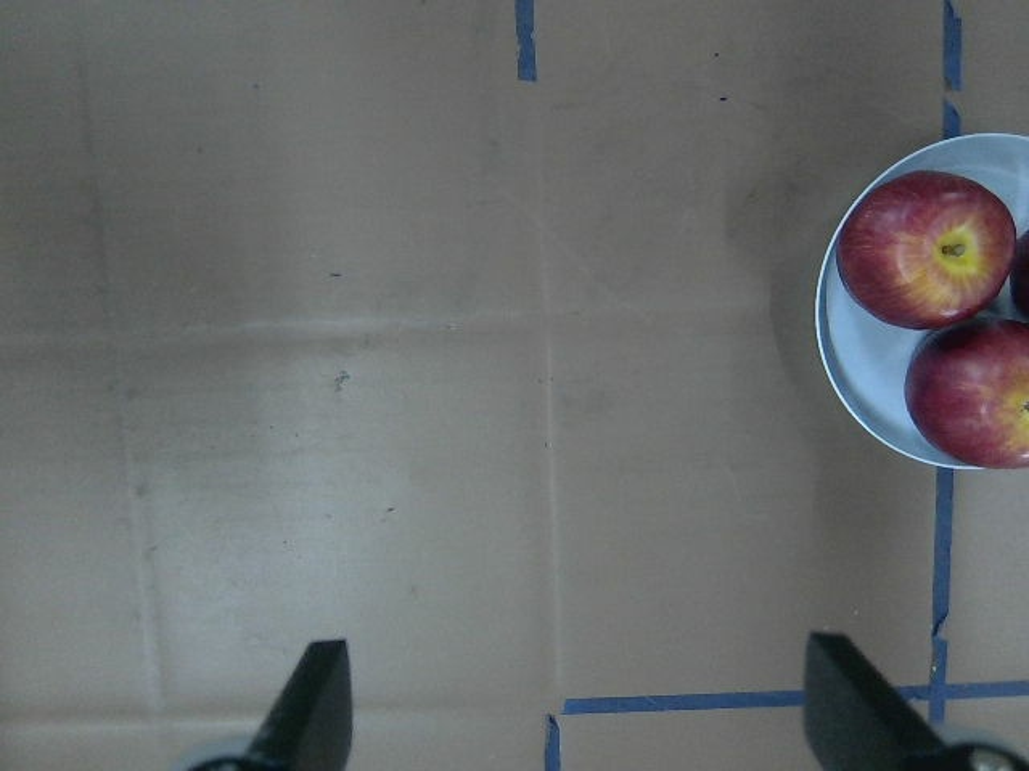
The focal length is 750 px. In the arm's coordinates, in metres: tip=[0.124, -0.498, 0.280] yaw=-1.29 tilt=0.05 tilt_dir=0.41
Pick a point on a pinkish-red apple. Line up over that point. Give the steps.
Pinkish-red apple: pixel (926, 241)
Spot straight below the gripper: (545, 461)
Error right in the picture ≈ 0.180 m
Error up in the picture ≈ 0.112 m
Picture right, in the arm's axes = (cos(yaw), sin(yaw)) = (cos(-1.29), sin(-1.29)) = (0.277, -0.961)
Picture up, in the arm's axes = (-sin(yaw), cos(yaw)) = (0.961, 0.277)
Move = error right · picture right + error up · picture up = 0.180 · (0.277, -0.961) + 0.112 · (0.961, 0.277) = (0.157, -0.142) m
New position = tip + move = (0.124, -0.498) + (0.157, -0.142) = (0.281, -0.640) m
Length of the move = √(0.157² + (-0.142)²) = 0.212 m
Lined up to begin with (within 0.02 m)? 0.212 ≥ 0.02, so no
